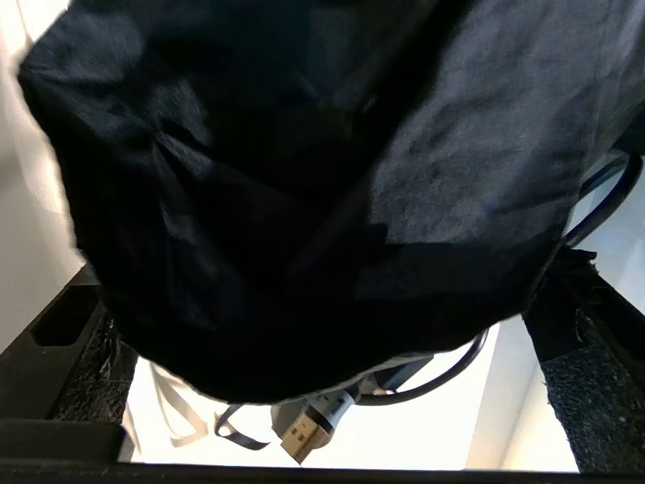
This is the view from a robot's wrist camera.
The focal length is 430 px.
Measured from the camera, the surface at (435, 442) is 269 millimetres away.
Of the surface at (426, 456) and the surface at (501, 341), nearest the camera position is the surface at (501, 341).
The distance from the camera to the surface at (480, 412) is 255 millimetres.
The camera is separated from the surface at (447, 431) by 264 millimetres.
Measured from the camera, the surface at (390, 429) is 264 millimetres away.
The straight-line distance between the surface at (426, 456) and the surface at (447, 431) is 26 millimetres.
